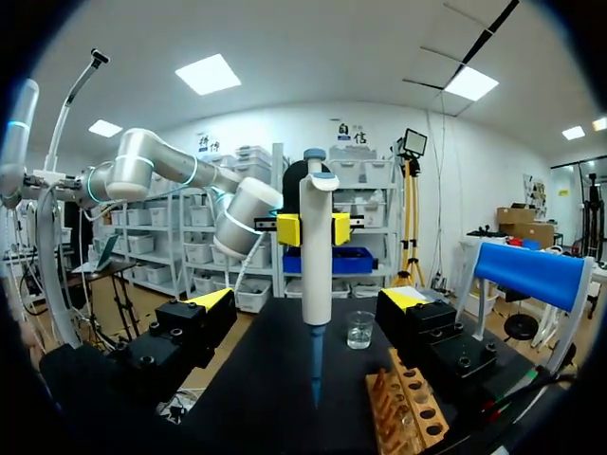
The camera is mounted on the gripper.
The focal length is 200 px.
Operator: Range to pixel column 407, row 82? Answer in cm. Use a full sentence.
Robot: In this image, the depth of pixel column 407, row 82 is roughly 172.4 cm.
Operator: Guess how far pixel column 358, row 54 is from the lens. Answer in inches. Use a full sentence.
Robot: Looking through the camera, pixel column 358, row 54 is about 54.6 in away.
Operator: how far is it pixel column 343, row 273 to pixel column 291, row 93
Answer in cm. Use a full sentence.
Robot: The estimated distance from pixel column 291, row 93 to pixel column 343, row 273 is 220.7 cm.
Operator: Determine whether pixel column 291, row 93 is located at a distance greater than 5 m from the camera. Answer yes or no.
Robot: no
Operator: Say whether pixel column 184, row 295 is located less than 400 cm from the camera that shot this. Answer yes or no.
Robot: yes
